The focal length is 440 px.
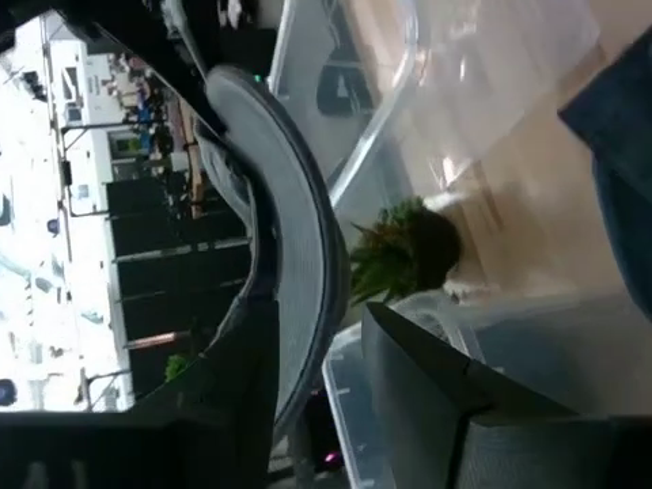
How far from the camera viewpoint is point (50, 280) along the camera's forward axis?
378.5 centimetres

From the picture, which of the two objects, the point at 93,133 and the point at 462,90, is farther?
the point at 93,133

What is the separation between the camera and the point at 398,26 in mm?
511

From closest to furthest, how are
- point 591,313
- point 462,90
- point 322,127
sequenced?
point 591,313 → point 462,90 → point 322,127

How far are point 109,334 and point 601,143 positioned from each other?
430.3 centimetres

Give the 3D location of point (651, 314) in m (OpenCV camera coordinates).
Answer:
(0.200, 0.043, 0.287)

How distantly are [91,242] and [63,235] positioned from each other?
0.256 m

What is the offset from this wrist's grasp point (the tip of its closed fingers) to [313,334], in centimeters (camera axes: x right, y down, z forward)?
(-0.5, 0.6, 1.9)

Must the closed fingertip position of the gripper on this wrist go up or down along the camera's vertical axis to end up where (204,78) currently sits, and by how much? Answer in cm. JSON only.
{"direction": "up", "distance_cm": 9.5}

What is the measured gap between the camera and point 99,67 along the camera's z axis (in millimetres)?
3829

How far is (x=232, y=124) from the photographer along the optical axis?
0.625 feet

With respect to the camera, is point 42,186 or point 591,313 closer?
point 591,313

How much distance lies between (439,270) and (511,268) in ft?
0.216

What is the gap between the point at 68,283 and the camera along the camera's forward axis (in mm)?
3825

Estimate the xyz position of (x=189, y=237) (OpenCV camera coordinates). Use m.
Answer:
(-1.289, -0.071, 4.051)

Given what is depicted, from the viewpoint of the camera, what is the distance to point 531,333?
288 mm

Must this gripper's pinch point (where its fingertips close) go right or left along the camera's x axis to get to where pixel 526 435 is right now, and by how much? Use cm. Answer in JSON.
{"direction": "right", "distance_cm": 2.1}

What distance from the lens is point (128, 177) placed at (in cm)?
391.6

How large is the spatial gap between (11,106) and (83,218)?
3.803 ft

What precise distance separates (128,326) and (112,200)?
3.891 feet

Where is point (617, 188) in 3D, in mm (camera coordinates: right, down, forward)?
(177, -34, 283)

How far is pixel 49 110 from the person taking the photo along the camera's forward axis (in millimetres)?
3760

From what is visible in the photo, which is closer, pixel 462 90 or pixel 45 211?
pixel 462 90

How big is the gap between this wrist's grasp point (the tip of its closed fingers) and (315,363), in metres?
0.024

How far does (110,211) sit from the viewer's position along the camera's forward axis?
388.9cm

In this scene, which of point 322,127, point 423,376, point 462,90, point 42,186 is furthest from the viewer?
point 42,186

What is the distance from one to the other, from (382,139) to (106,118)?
4252 mm
